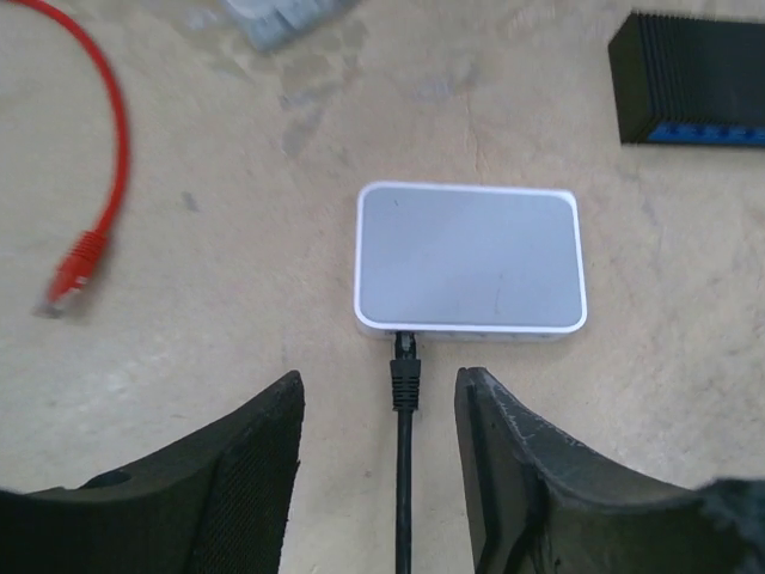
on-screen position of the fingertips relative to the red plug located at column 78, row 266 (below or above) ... below
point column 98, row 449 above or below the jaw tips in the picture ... below
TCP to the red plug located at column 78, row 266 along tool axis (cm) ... 7.7
